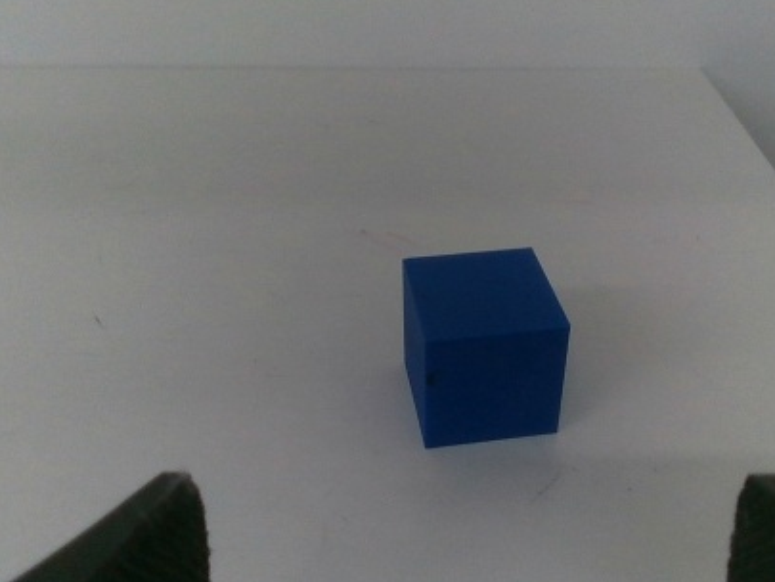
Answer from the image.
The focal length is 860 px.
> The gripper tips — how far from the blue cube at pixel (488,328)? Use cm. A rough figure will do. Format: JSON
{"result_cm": 17}
